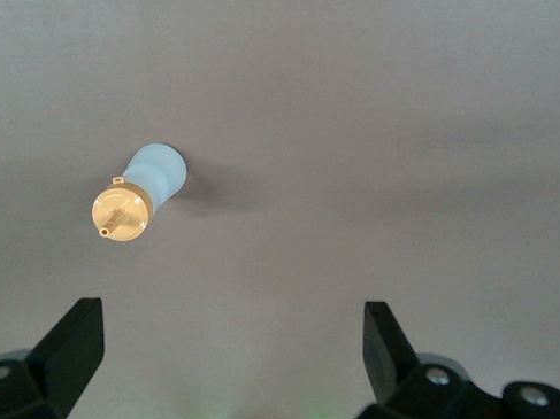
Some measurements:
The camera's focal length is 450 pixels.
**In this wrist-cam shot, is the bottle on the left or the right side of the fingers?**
left

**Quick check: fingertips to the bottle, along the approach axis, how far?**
24.5cm

